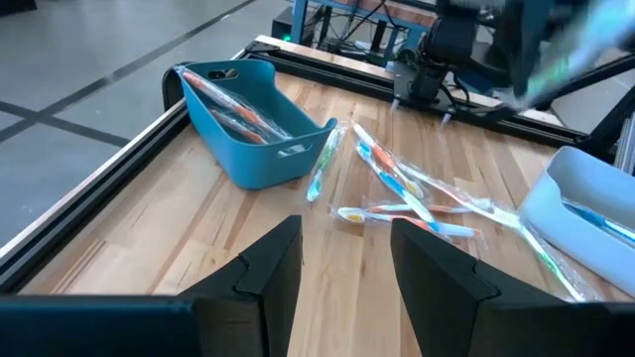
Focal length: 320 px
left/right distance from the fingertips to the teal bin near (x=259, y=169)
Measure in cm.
7.9 cm left.

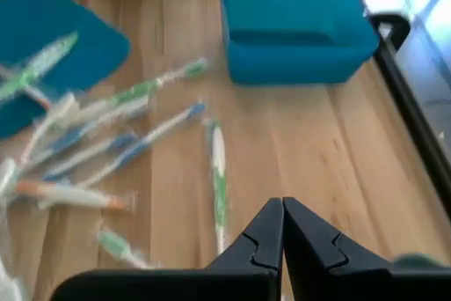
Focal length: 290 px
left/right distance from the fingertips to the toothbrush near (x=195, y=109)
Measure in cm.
8.3 cm left.

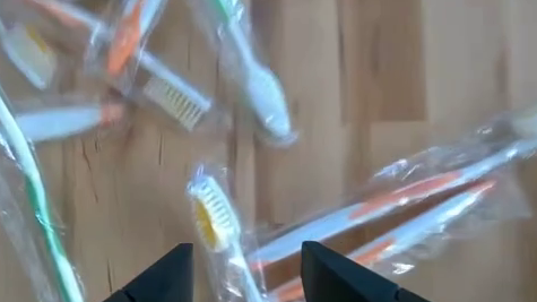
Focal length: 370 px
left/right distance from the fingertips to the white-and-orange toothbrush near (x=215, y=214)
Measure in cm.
1.2 cm left.

